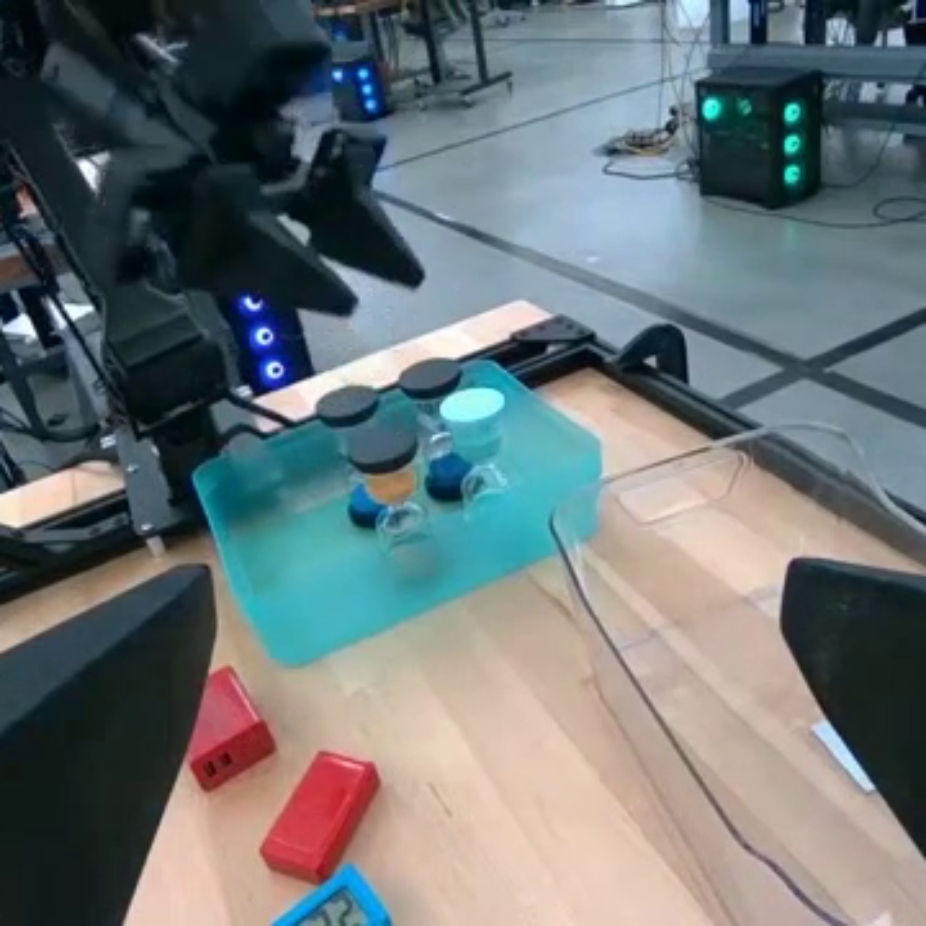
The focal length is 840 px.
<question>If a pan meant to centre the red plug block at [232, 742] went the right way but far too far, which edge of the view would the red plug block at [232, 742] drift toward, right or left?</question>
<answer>right</answer>
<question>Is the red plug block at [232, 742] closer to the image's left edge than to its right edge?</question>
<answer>yes</answer>
